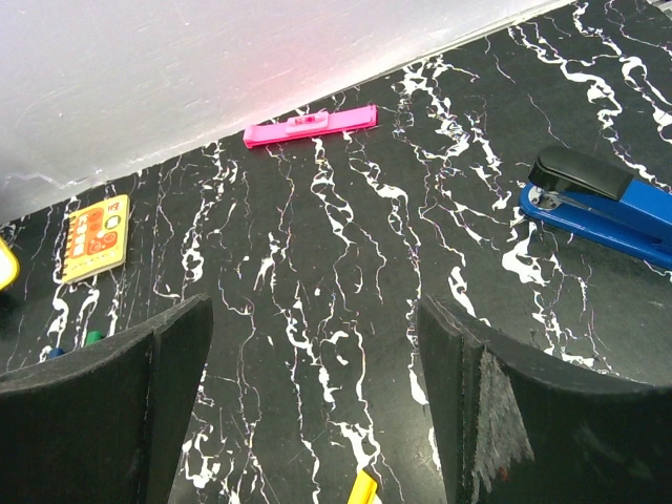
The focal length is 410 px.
Operator: After exchanging the two side halves of this picture, would the right half contain the blue stapler located at (578, 193)?
Robot: No
Operator: Does nudging the blue stapler located at (578, 193) on its left side, as the camera sees it, move it farther or closer, relative to the yellow cap located at (364, 487)?
Robot: Farther
Operator: With scissors working down from the picture's top, which of the blue stapler located at (578, 193) or the yellow cap located at (364, 487) do they reach first?
Robot: The blue stapler
